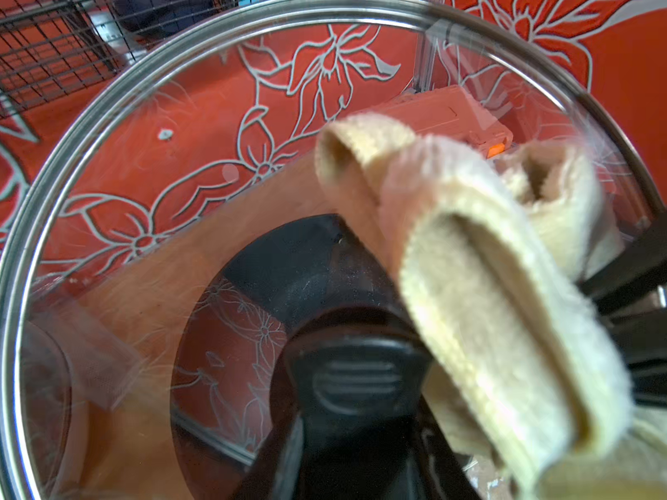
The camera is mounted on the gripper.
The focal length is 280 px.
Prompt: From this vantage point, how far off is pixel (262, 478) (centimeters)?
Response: About 6.8 cm.

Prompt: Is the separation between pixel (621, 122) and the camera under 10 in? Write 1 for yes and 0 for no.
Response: 0

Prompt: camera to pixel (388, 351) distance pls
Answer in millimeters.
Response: Around 74 mm.

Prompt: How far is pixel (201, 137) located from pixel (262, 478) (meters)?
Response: About 0.483 m.

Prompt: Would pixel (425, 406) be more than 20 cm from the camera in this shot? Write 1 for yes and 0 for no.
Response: 0

